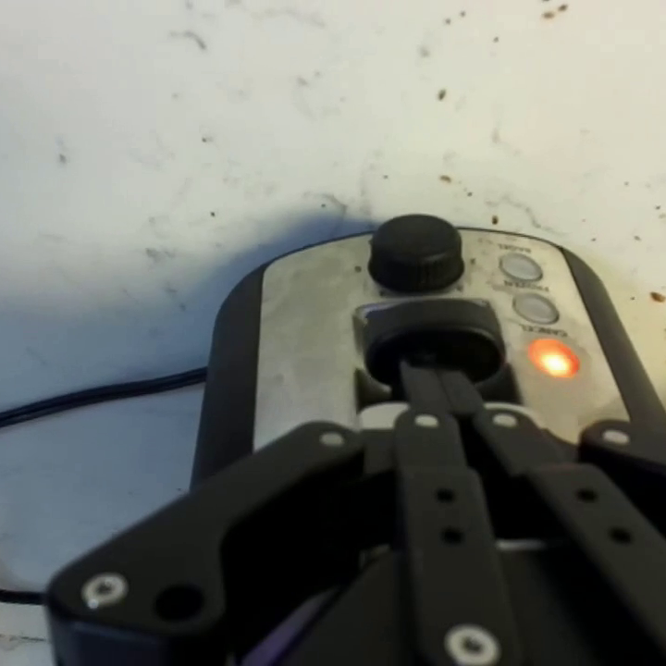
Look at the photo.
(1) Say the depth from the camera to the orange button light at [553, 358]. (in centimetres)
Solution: Around 17.8 cm.
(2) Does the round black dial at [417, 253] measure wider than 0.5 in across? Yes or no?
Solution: yes
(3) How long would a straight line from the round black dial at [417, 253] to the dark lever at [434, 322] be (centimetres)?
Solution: That's roughly 2.1 cm.
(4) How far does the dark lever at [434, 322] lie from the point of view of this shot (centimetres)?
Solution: Looks like 18.5 cm.
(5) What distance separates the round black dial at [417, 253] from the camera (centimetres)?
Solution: Maybe 19.2 cm.
